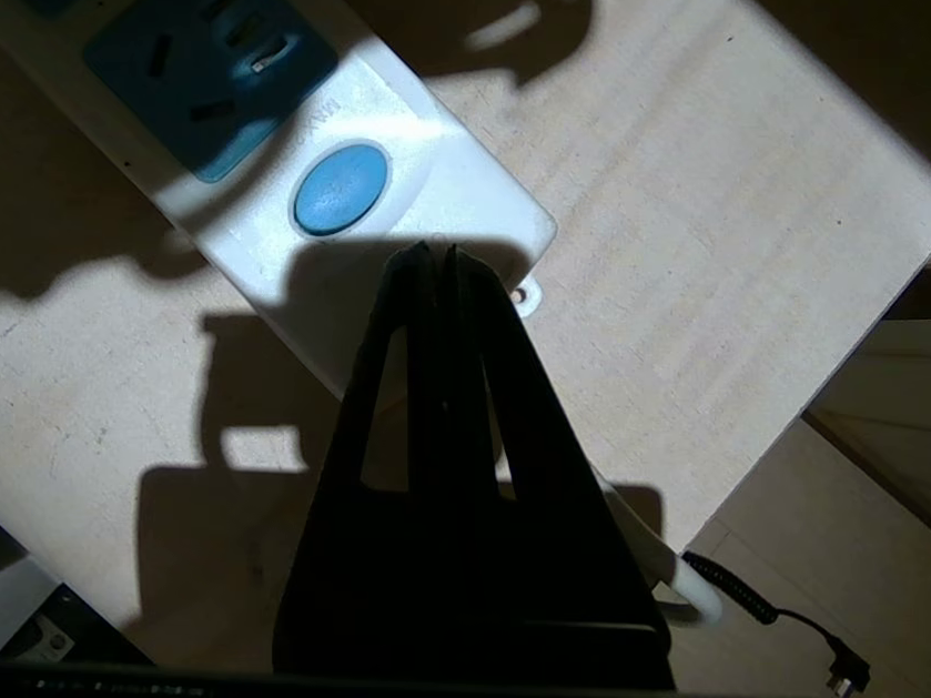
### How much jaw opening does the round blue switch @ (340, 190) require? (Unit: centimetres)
Maybe 1.4 cm.

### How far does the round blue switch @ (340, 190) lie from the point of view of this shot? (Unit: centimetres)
13.8 cm from the camera.

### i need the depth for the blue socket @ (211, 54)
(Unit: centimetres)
Somewhere near 14.4 cm.

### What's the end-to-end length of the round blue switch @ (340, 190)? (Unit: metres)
Approximately 0.022 m.

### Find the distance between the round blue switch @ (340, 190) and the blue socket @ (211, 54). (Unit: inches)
Looks like 1.5 in.

